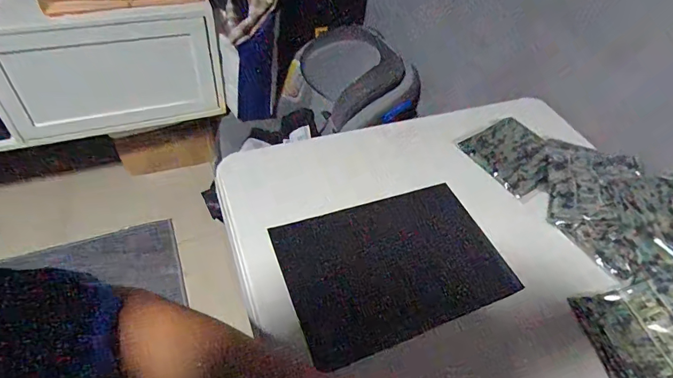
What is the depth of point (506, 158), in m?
0.62
